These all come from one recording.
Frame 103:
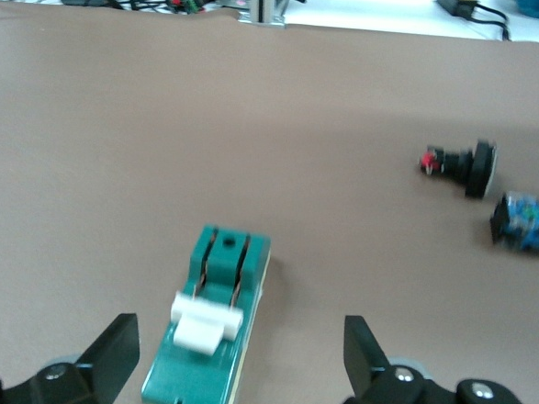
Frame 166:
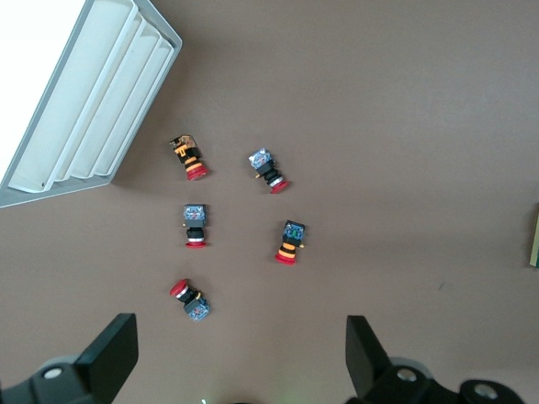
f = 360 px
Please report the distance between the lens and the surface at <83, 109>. 16.9in
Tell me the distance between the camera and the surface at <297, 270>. 26.5in
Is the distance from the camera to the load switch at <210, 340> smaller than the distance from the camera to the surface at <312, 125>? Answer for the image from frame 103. yes
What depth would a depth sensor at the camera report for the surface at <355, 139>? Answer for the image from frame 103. 15.4in
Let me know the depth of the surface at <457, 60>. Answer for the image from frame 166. 24.3in
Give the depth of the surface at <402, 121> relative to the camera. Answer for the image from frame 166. 24.9in
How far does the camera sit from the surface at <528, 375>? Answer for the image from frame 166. 27.7in
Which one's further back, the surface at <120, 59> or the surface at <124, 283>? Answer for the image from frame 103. the surface at <120, 59>
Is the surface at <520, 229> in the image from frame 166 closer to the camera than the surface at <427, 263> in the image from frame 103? no
